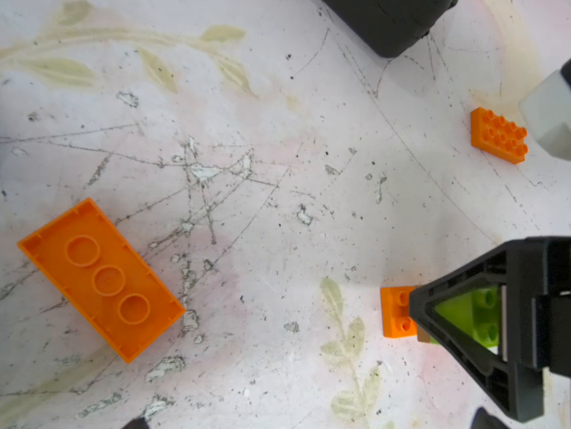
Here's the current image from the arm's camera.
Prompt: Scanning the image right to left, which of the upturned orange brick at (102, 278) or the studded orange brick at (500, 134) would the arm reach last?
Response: The upturned orange brick.

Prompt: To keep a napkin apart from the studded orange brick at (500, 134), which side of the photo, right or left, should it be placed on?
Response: Left.

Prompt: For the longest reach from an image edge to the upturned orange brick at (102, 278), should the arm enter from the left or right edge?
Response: Right.

